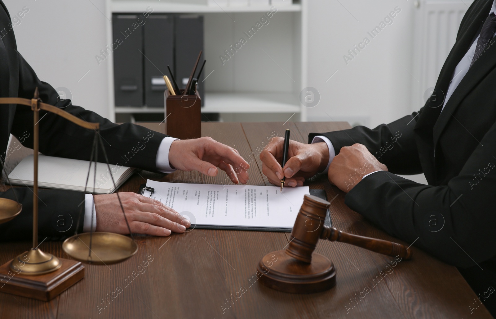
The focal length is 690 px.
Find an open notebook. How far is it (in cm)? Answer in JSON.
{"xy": [69, 174], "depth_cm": 124.6}
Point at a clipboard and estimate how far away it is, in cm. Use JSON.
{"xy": [313, 193], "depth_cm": 123.3}
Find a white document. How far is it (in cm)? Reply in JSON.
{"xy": [231, 203], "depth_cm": 116.5}
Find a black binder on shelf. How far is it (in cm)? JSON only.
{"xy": [157, 56], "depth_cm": 220.2}
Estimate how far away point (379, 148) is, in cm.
143.5
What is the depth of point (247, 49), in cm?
253.6
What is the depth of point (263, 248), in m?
1.025
